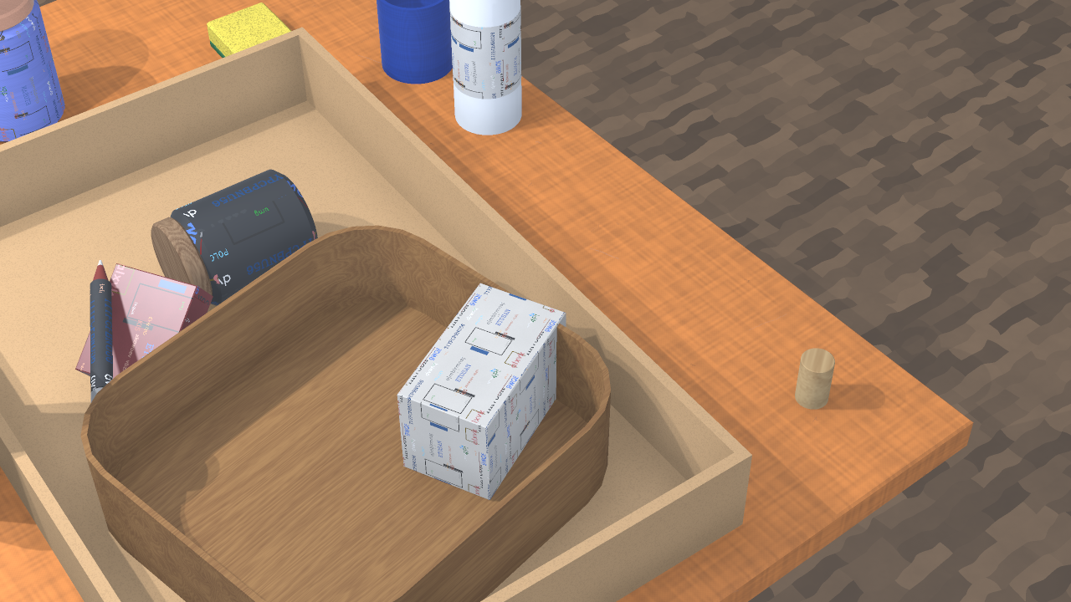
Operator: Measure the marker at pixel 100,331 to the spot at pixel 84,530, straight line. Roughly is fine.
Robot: 145 millimetres
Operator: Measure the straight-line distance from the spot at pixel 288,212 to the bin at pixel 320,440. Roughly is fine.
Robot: 188 millimetres
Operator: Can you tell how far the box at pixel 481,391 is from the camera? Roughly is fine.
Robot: 1108 millimetres
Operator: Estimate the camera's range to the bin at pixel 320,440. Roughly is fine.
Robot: 1180 millimetres
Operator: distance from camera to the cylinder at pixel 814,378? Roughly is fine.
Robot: 1184 millimetres
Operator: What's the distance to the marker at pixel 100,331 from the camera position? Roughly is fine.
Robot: 1173 millimetres
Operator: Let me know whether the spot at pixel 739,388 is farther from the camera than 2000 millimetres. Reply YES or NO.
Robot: NO
